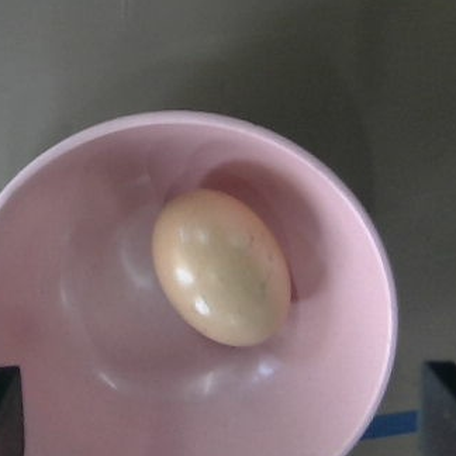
### Quick sanity check: is the egg at 221,268 closer than 4 cm to the end effector tips? (Y/N)
N

